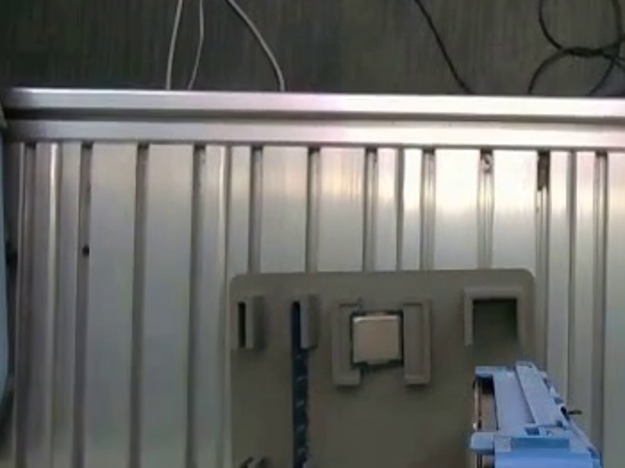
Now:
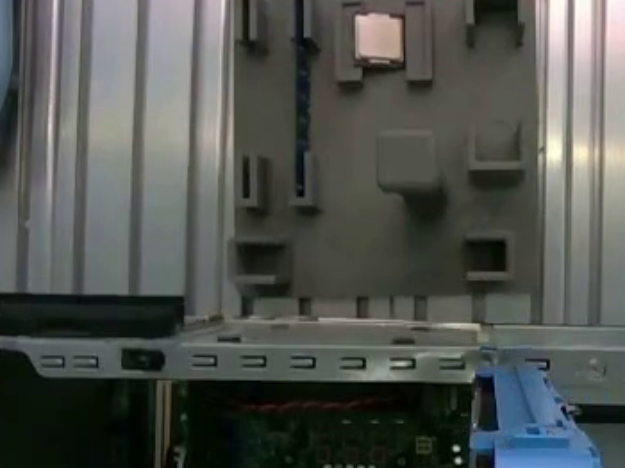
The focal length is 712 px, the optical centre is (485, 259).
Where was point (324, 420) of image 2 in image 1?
out of view
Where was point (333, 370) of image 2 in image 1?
out of view
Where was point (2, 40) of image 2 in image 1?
out of view
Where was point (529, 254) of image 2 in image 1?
out of view
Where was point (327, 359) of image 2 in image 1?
out of view
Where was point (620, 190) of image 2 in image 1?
out of view
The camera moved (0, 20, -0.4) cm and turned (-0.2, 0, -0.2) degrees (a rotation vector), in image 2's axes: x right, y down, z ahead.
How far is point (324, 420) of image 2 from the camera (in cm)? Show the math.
Match in image 1: out of view, so can't triangulate
Depth by eye ≈ 46.6 cm
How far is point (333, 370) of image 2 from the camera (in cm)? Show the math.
Match in image 1: out of view, so can't triangulate
Depth by eye ≈ 31.3 cm
